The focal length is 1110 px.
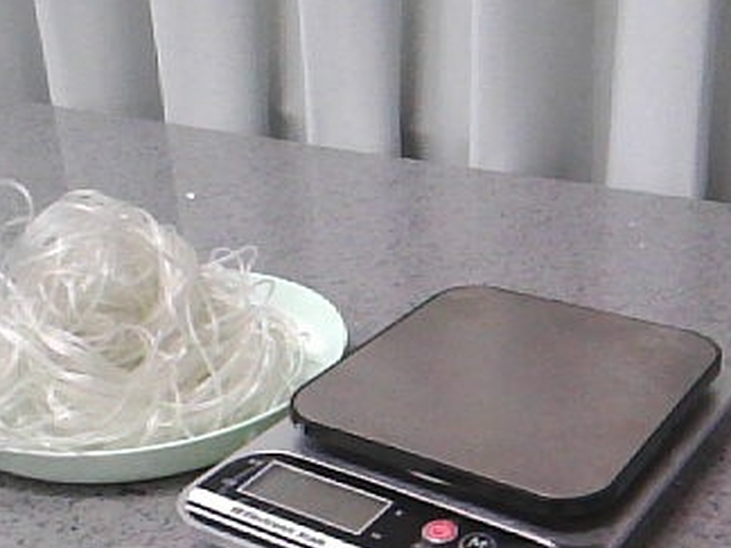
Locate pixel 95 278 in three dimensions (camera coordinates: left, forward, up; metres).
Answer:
(0.111, 0.468, -0.002)

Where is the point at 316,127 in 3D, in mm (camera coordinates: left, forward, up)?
(38, 896, 116)

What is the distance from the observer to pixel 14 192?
81.8 cm

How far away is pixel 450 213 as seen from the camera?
74.0 centimetres

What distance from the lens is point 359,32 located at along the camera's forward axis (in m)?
0.850

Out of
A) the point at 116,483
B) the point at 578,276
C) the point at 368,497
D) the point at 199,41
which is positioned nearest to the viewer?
the point at 368,497

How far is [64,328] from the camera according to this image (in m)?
0.462

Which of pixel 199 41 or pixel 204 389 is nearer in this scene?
pixel 204 389

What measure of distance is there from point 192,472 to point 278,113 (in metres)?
0.545

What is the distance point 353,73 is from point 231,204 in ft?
0.537

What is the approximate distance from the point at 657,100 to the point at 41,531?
0.499m

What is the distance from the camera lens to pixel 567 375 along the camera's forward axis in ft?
1.459

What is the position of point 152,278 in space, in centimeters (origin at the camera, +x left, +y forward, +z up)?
(9.0, 48.0, -0.2)

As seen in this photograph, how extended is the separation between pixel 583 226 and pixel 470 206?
8.3cm

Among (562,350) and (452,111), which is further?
(452,111)

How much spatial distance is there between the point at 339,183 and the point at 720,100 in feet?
0.883

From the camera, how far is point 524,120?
810 millimetres

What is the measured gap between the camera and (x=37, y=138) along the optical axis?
0.943 meters

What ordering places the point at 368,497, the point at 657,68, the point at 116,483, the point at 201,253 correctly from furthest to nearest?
the point at 657,68 > the point at 201,253 > the point at 116,483 > the point at 368,497

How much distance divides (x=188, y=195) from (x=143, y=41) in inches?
10.63

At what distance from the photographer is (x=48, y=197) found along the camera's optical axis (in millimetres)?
803

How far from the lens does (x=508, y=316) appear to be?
0.499 m

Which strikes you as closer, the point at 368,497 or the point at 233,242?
the point at 368,497
